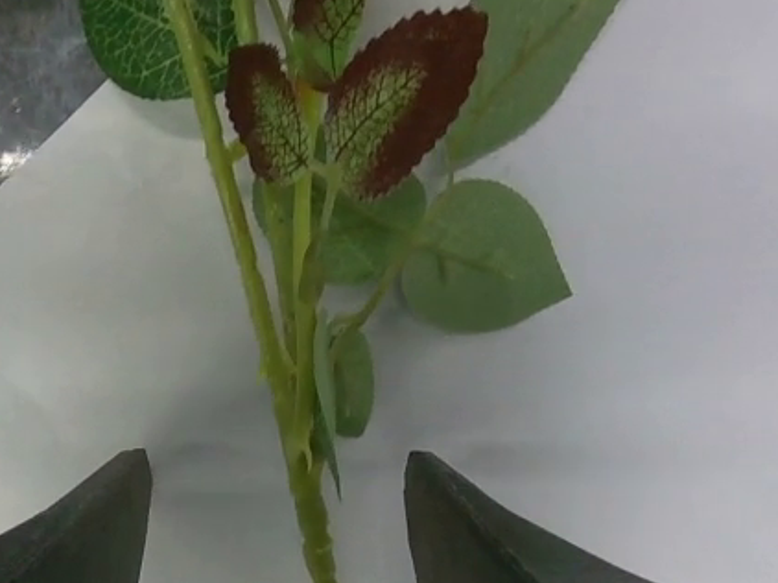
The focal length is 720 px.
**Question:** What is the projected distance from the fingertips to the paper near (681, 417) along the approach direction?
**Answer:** approx. 1.6 centimetres

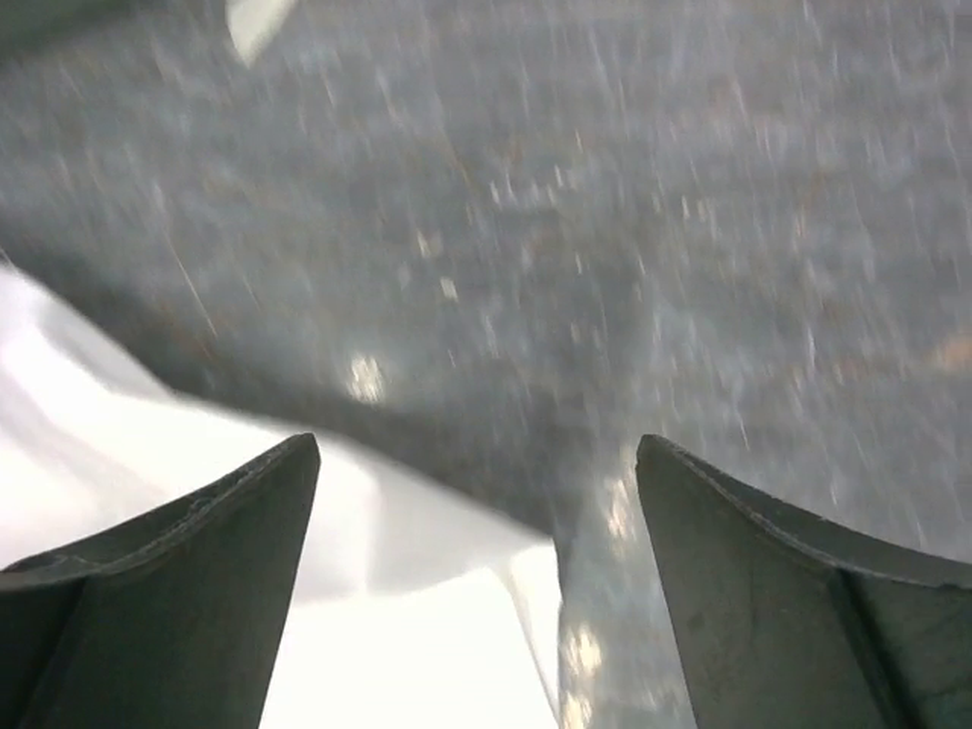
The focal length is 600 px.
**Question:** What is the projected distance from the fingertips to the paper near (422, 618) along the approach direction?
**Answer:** approx. 1.3 centimetres

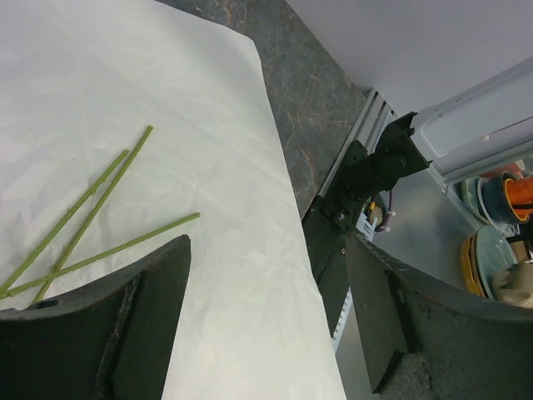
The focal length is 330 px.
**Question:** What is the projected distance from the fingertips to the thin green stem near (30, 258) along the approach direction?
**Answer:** approx. 5.1 centimetres

